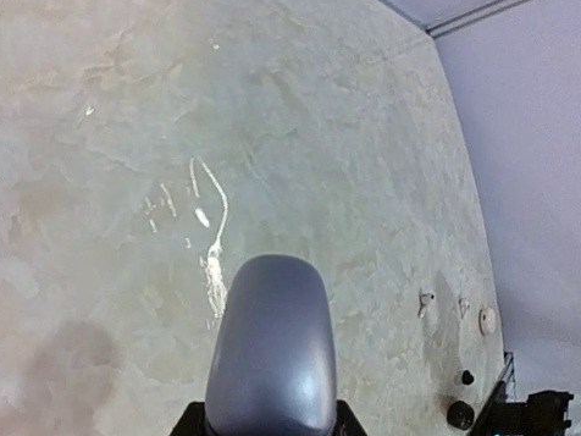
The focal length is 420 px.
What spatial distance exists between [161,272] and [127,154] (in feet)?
0.244

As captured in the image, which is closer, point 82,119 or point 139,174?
point 82,119

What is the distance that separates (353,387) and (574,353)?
0.652 m

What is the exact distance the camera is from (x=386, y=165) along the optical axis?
48.2 cm

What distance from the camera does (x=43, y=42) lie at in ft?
0.656

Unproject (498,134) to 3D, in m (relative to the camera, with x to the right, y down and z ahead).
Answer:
(0.437, -0.170, 0.786)

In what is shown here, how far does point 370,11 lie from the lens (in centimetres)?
56.1

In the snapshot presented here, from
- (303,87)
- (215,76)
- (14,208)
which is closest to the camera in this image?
(14,208)

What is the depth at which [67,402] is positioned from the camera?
17.9cm

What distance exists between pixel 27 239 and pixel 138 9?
180mm

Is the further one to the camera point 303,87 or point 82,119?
point 303,87

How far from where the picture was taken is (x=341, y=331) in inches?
14.04

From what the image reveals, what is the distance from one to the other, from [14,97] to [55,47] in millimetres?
44

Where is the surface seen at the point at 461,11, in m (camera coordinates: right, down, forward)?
(0.378, -0.441, 0.774)

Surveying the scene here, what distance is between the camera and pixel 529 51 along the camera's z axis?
0.720 m

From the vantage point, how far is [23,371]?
0.543ft

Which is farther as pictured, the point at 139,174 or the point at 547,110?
the point at 547,110

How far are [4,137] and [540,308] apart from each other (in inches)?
35.98

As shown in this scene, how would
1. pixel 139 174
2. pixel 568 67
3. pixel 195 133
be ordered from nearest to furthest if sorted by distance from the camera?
pixel 139 174 < pixel 195 133 < pixel 568 67

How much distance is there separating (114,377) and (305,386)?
167 mm

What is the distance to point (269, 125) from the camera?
1.107 feet

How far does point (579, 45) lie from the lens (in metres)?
0.647

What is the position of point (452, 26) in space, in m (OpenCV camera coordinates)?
(0.363, -0.418, 0.806)
